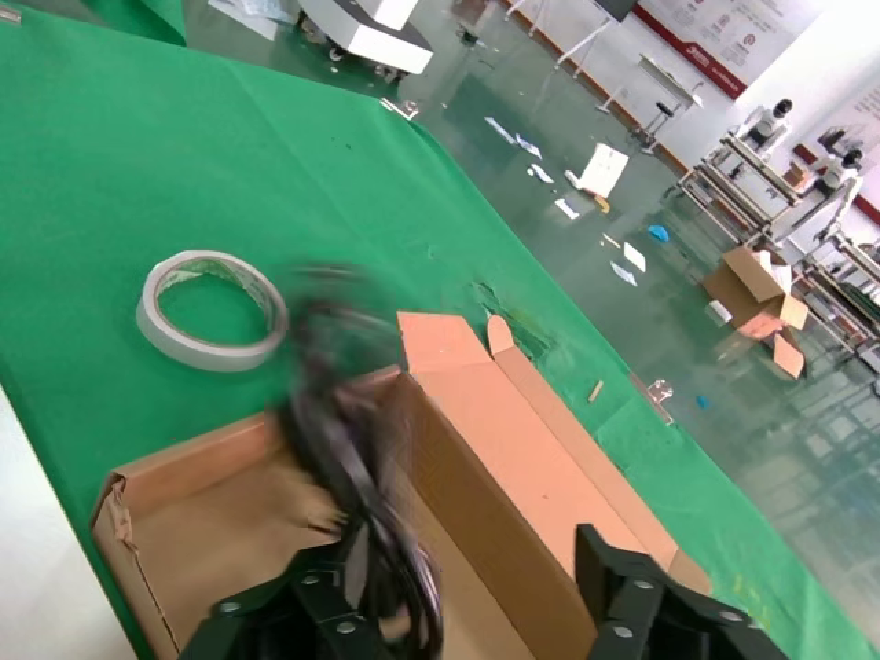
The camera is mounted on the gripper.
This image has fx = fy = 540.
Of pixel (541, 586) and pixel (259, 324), pixel (541, 586) is higher.
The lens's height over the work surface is 11 inches.
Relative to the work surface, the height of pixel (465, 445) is 2 inches.
